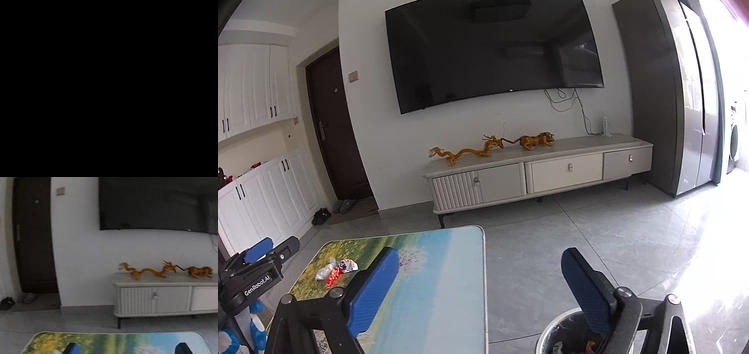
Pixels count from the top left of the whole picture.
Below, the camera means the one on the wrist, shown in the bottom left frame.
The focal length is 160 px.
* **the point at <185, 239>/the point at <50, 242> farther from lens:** the point at <50, 242>
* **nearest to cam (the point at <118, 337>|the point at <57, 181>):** the point at <118, 337>
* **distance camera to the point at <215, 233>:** 1.3 metres
